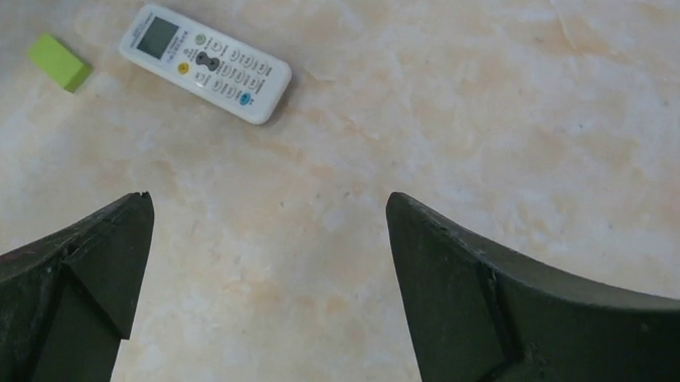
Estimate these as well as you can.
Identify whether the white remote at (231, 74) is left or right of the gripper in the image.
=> left
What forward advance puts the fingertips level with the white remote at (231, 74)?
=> 0.155 m
